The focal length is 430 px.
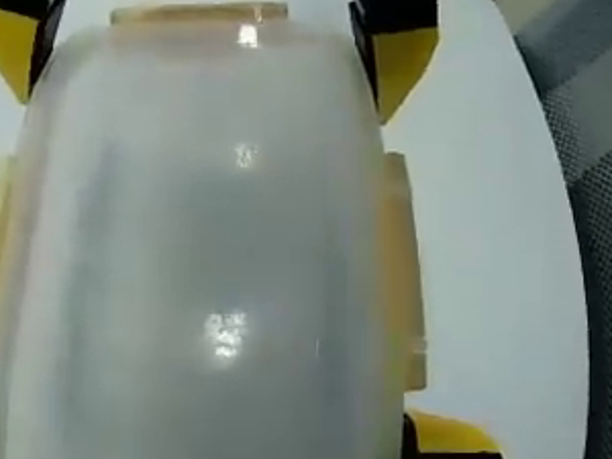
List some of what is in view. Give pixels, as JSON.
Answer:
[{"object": "clear plastic food container", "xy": [192, 300]}]

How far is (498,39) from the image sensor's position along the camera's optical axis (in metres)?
0.253

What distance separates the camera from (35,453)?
3.46 inches

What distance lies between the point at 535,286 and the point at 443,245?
0.185ft

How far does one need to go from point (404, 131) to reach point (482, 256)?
71 mm

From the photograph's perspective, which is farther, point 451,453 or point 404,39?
point 404,39

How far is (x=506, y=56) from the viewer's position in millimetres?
248

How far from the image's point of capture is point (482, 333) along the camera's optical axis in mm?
180

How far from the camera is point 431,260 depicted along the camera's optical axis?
7.43 inches

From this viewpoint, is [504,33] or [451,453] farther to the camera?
[504,33]

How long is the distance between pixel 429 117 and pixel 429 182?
1.52 inches

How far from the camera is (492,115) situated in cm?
22.6

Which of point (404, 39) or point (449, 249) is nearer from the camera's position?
point (404, 39)

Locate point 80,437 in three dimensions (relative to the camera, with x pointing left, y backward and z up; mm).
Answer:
(55, -93, -56)

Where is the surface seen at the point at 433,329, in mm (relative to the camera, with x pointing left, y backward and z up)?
(-56, -178, -42)

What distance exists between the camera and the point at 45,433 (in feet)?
0.298

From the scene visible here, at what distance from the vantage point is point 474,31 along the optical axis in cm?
25.2

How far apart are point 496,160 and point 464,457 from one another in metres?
0.168
